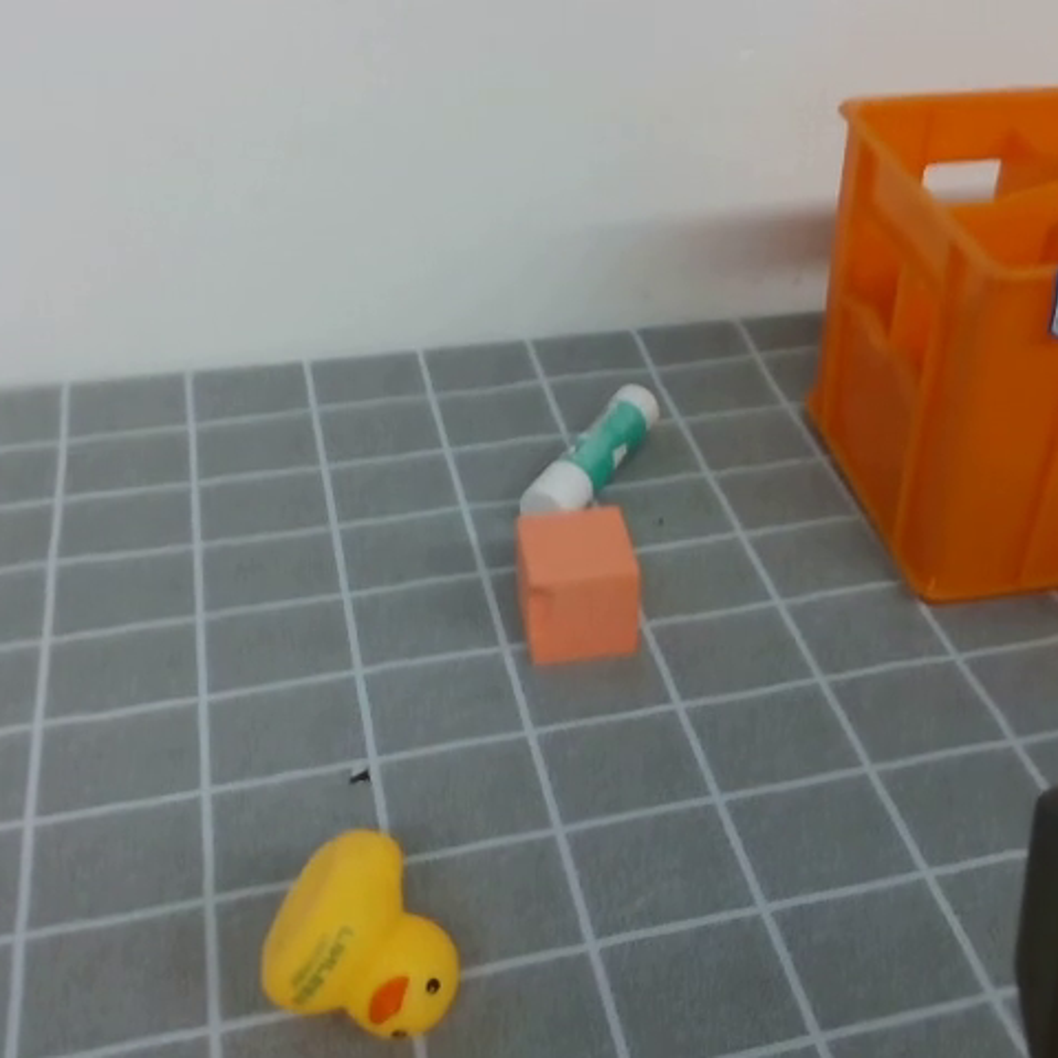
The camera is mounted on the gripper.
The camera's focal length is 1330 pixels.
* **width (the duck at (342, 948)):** 5 cm.
